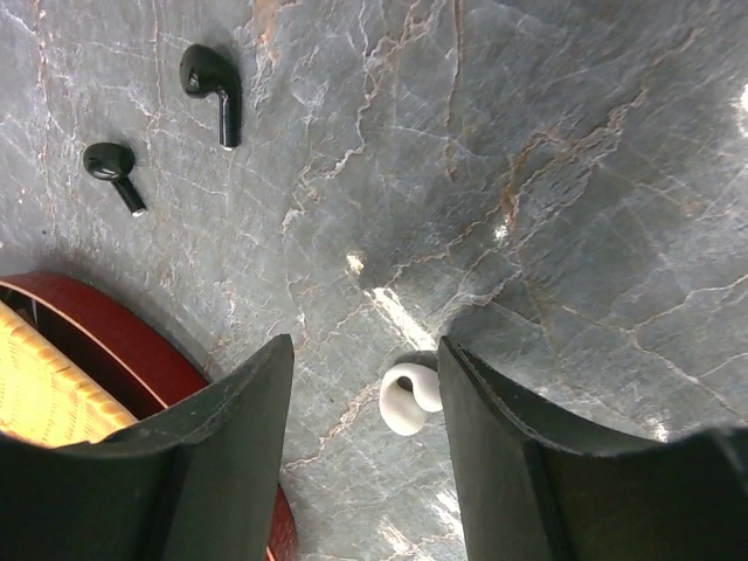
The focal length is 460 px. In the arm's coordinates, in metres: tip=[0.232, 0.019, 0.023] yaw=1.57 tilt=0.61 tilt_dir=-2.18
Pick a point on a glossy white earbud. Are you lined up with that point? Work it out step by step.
Glossy white earbud: at (403, 408)
Going straight down, the gripper lands at: (386, 322)
Error right in the image ≈ 0.010 m
Error up in the image ≈ -0.033 m
Image right, in the arm's axes = (cos(yaw), sin(yaw)) = (cos(1.57), sin(1.57)) = (0.001, 1.000)
Image up, in the arm's axes = (-sin(yaw), cos(yaw)) = (-1.000, 0.001)
Move = error right * image right + error up * image up = 0.010 * (0.001, 1.000) + (-0.033) * (-1.000, 0.001) = (0.033, 0.010) m
Goal = tip + move = (0.232, 0.019) + (0.033, 0.010) = (0.265, 0.029) m
Distance to move = sqrt(0.033^2 + 0.010^2) = 0.034 m
Lined up (within 0.02 m)? 0.034 >= 0.02, so no
